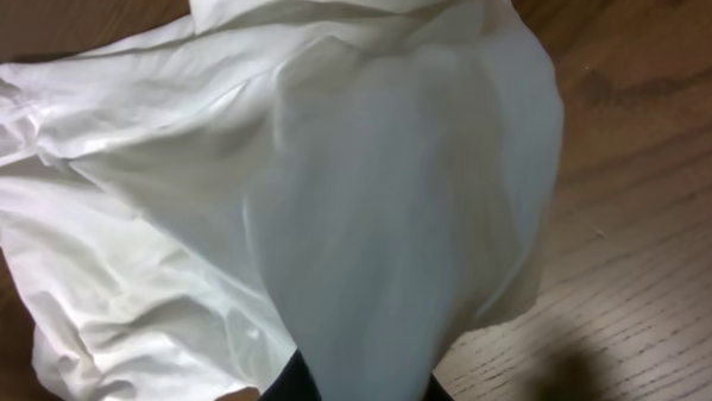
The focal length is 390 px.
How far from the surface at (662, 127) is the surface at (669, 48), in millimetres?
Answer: 38
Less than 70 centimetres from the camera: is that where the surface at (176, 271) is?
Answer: Yes
